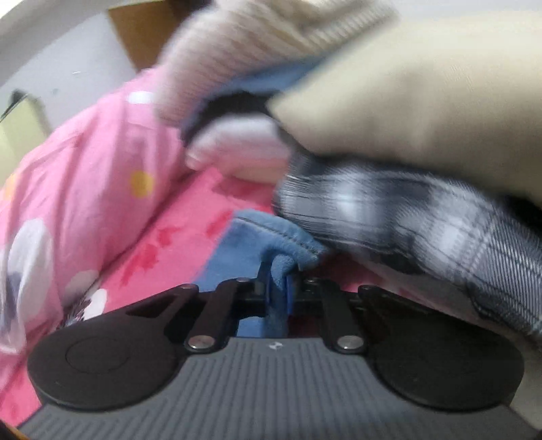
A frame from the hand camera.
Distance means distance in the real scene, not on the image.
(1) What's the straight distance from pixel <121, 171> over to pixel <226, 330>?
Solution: 0.397 metres
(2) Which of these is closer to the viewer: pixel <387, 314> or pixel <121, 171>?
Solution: pixel <387, 314>
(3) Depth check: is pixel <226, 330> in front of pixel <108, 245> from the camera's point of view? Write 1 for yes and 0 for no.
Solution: 1
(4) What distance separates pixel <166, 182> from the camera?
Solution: 0.437 metres
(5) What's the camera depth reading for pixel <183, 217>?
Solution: 0.362 metres
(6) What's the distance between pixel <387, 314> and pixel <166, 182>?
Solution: 0.449 metres
